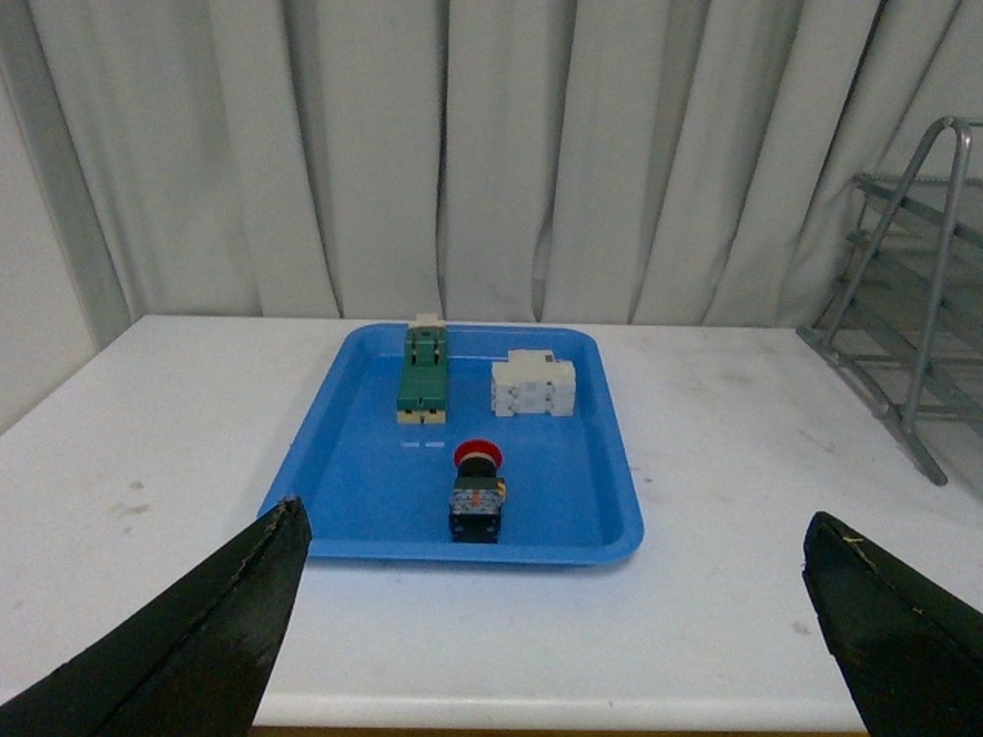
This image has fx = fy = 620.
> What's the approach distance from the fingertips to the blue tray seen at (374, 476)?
Approximately 317 millimetres.
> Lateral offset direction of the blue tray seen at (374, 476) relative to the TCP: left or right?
Left.
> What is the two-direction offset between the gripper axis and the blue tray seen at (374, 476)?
Left: 104 millimetres, then down: 252 millimetres.
